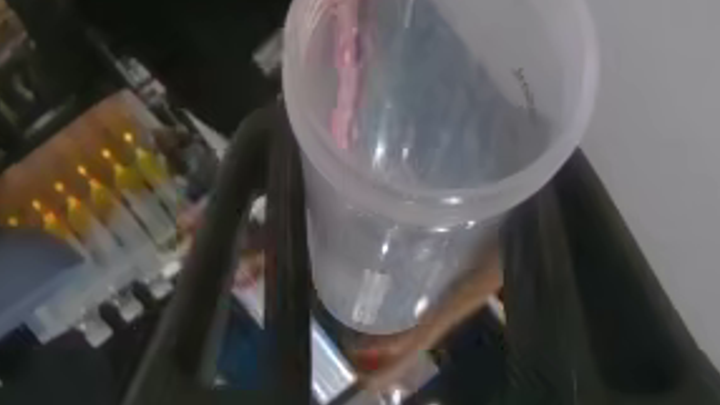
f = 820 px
What is the distance between the camera and the spot at <51, 142> (centimeters)? Format: JSON
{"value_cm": 82.0}

camera to the spot at <597, 232> distance pls
[centimeters] Format: JSON
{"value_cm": 9.7}

Camera distance of the spot at <658, 197> (centimeters)? Format: JSON
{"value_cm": 54.3}

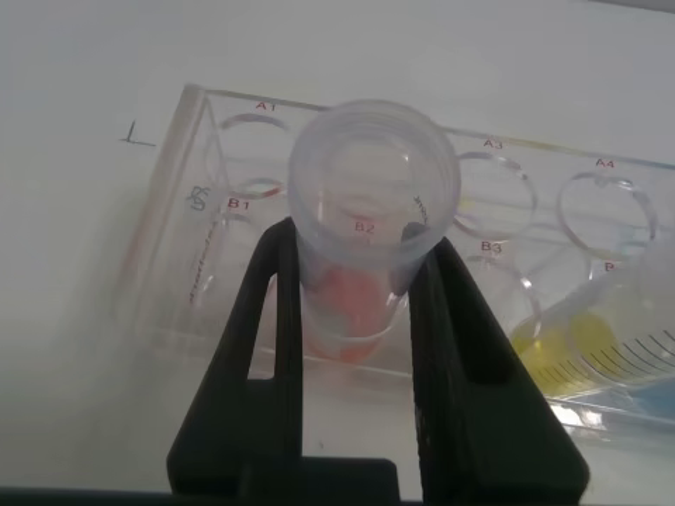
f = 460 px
What is the distance between the camera and the spot at <65, 255> (centimeters)? Format: JSON
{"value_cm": 19.8}

camera to the spot at <433, 31> distance pls
[centimeters] Format: JSON
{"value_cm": 27.4}

Camera distance of the spot at <73, 458> (centimeters)? Format: JSON
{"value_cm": 16.5}

